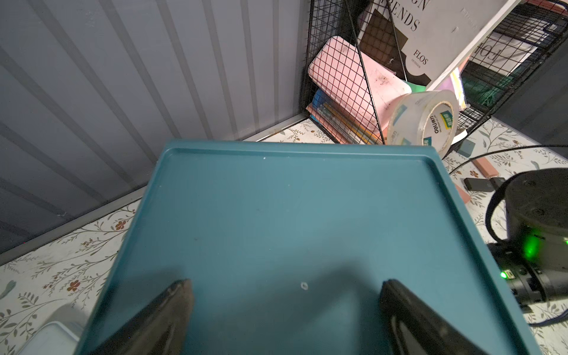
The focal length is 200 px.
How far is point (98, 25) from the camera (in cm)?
23.3
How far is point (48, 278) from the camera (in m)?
0.299
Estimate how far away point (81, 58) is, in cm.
24.3
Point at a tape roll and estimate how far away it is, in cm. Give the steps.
Position in the image: (423, 114)
Edges: (388, 110), (456, 126)
Size in pixels = sqrt((456 - 388)**2 + (126 - 110)**2) = 70 px
Actual size ~ 10.9 cm
Depth = focal length * actual size / size in pixels = 200 * 10.9 / 70 = 31.1 cm
